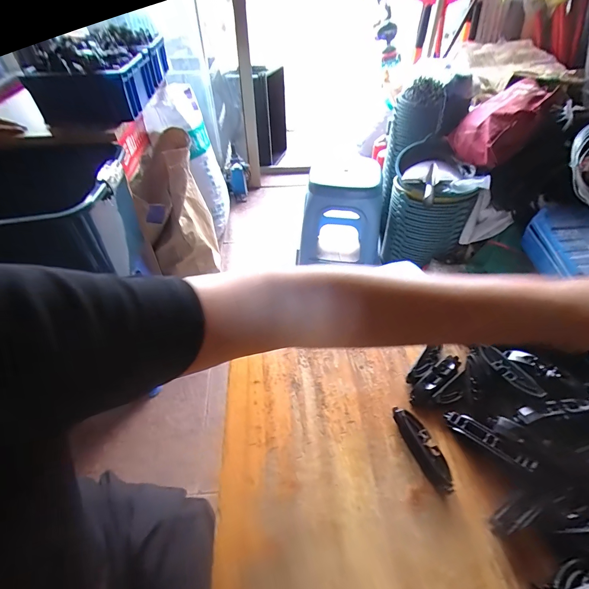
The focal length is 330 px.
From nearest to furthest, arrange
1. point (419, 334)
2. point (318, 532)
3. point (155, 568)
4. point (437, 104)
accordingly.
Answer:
point (419, 334), point (318, 532), point (155, 568), point (437, 104)

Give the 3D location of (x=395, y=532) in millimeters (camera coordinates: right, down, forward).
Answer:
(84, 198, 275)

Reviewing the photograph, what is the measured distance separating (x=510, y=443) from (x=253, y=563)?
0.244m

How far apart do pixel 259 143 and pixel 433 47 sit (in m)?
1.112

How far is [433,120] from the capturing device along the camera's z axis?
1.271 m

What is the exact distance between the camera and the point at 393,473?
0.307 m

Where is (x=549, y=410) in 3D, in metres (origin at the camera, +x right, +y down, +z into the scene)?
(0.243, 0.110, 0.315)

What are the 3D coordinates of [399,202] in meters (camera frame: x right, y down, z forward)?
(0.401, -0.350, 1.263)

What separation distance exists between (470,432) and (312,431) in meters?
0.151

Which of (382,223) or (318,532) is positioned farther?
(382,223)

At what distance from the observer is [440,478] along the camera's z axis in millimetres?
291

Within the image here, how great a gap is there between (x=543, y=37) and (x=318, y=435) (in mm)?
2310

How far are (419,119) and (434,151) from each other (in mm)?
143

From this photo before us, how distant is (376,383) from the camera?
1.224 feet

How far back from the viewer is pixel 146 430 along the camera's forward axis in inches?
43.55

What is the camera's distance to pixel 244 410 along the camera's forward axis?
35.0cm

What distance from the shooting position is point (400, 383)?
1.219 ft

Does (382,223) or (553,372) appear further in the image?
(382,223)

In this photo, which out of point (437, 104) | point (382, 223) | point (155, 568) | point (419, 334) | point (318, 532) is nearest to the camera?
point (419, 334)

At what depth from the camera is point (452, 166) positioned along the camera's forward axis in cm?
125.4

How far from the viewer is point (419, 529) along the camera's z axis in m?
0.277

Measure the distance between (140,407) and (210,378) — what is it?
262 millimetres

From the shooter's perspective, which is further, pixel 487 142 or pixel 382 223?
pixel 382 223
